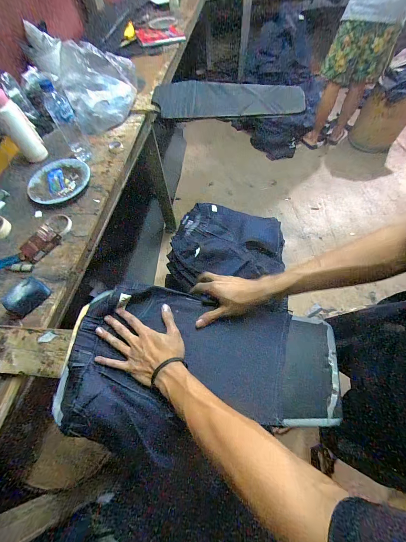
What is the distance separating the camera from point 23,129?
2.613 ft

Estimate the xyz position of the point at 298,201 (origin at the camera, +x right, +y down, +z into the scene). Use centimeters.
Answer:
(79.3, -57.5, 195.3)

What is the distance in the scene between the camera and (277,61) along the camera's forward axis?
1679 mm

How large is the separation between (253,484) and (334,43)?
2617 mm

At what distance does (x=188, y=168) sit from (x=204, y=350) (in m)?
2.016

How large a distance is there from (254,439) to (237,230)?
2.984ft

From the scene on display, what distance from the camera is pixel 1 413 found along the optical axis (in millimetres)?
457

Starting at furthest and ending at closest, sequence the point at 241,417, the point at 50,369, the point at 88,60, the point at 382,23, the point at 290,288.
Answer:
1. the point at 382,23
2. the point at 88,60
3. the point at 50,369
4. the point at 290,288
5. the point at 241,417

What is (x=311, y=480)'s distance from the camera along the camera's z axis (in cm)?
22.0

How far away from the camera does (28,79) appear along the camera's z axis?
102.1 centimetres

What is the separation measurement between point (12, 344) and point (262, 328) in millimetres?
528

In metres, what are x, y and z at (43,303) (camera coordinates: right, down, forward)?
(-0.391, 0.080, 0.575)

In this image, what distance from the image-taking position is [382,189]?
2083 mm

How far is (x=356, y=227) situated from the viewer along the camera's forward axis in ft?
5.816

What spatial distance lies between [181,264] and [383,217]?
1.762 meters

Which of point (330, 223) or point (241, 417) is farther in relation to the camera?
point (330, 223)

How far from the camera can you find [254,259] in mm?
1047

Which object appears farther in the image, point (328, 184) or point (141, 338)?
point (328, 184)

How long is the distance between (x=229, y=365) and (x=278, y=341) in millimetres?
109

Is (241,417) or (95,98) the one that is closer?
(241,417)

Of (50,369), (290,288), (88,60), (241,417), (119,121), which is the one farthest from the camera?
(119,121)

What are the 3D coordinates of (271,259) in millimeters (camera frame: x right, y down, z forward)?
(314, -55, 1076)

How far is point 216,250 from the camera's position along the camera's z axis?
1024 millimetres
